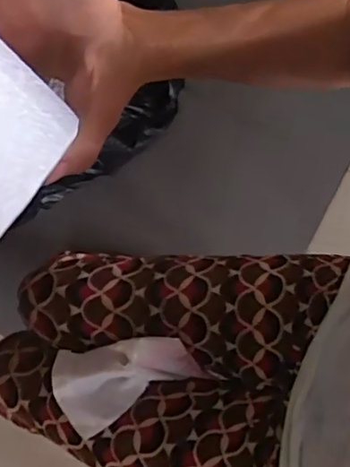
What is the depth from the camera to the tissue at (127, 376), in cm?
54.1
